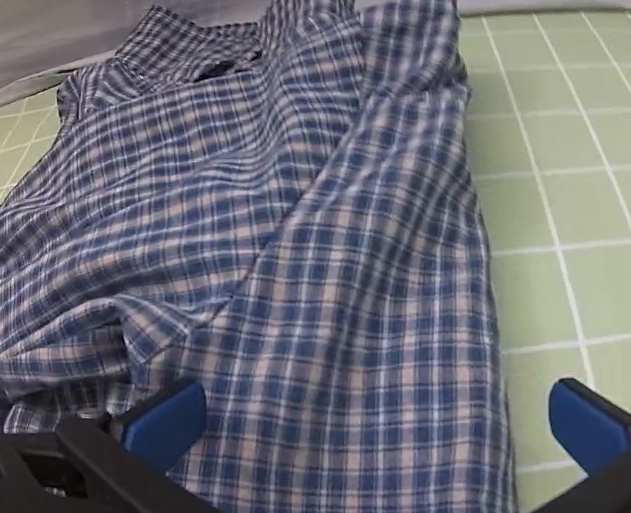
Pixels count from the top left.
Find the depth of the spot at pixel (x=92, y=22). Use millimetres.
367 millimetres

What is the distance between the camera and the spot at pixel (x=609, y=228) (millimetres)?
212 millimetres

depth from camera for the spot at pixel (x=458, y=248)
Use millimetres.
198 millimetres

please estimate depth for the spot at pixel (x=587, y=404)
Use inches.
4 inches

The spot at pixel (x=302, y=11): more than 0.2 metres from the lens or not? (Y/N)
Y

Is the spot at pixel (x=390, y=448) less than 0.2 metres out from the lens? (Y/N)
Y

